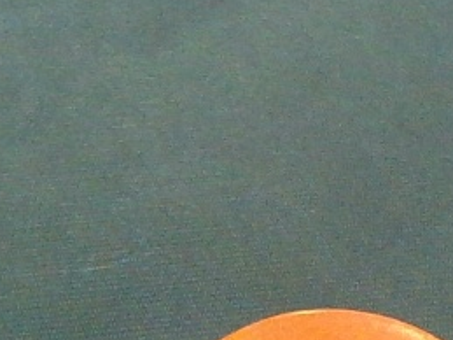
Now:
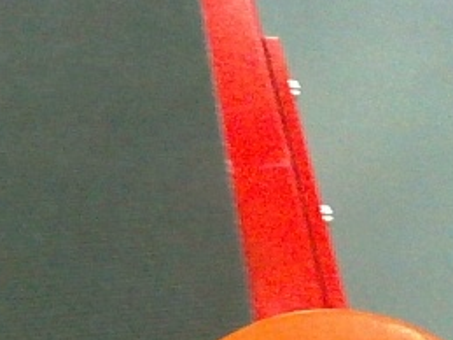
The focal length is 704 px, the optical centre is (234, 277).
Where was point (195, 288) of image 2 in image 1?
out of view
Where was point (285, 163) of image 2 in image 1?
out of view
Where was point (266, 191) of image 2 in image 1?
out of view
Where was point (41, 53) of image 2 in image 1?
[428, 57]
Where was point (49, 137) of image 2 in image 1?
out of view
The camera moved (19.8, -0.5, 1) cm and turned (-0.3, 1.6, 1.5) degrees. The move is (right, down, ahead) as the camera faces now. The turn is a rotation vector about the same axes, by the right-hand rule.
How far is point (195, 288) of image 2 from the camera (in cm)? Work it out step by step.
Same point in image 1: out of view, so can't triangulate
Estimated depth ≈ 29.1 cm
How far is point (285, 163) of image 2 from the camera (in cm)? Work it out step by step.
Same point in image 1: out of view, so can't triangulate
Estimated depth ≈ 33.2 cm
